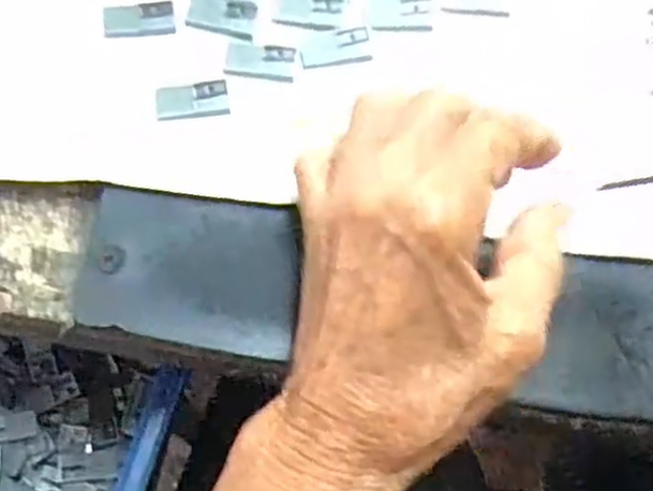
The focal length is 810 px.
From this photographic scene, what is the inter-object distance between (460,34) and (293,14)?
0.214ft

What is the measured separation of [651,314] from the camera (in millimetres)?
276

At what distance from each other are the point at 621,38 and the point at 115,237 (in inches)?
8.24

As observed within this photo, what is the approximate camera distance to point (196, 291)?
26.6cm

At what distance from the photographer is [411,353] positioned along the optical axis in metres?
0.206

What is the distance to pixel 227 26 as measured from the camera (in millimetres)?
312

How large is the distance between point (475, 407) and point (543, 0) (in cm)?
18.8

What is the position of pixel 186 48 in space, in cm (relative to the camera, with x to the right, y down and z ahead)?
(-5.4, -7.5, 30.8)

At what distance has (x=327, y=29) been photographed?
31.3 cm

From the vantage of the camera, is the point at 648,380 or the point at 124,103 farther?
the point at 124,103

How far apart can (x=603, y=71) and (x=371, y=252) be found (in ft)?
0.531

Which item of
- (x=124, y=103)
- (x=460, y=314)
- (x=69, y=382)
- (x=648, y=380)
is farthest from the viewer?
(x=69, y=382)

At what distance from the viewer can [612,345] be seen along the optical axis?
0.887 ft

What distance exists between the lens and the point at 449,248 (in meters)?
0.200

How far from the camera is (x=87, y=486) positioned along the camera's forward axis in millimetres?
395

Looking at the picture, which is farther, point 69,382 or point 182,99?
point 69,382

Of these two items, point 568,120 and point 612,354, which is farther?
point 568,120

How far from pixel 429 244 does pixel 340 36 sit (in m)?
0.140

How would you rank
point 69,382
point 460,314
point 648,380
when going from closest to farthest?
point 460,314 < point 648,380 < point 69,382

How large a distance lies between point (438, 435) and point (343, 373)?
29 mm

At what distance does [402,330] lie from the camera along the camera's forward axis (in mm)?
205

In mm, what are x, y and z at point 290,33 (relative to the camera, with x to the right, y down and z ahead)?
(-14, -81, 312)

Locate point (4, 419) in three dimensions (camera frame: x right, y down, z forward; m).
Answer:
(-0.159, 0.086, 0.391)
